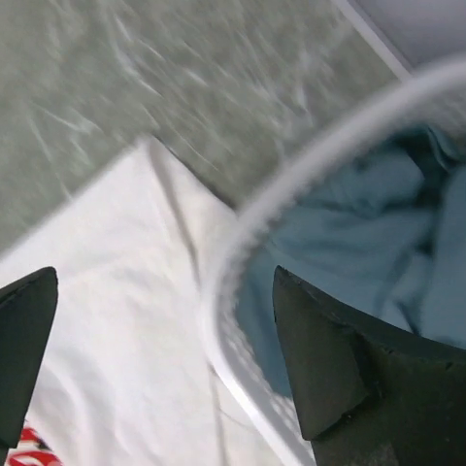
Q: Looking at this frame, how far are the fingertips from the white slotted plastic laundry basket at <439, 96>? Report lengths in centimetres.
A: 17.6 cm.
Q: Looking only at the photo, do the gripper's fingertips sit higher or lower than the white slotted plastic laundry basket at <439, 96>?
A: Lower.
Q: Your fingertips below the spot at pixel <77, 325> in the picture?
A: No.
